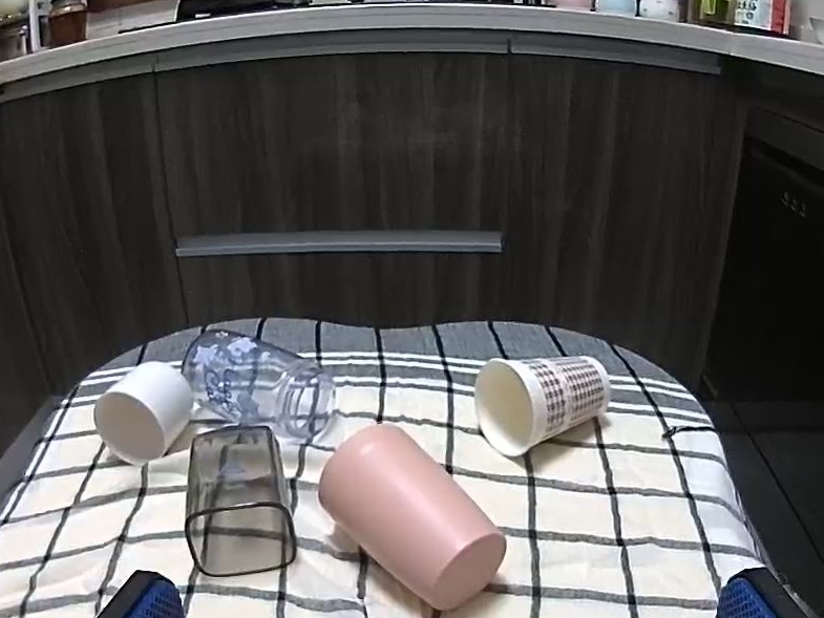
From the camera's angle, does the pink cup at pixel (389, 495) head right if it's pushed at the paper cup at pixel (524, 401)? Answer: yes
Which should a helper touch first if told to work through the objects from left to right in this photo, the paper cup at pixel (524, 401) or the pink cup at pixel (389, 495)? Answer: the pink cup
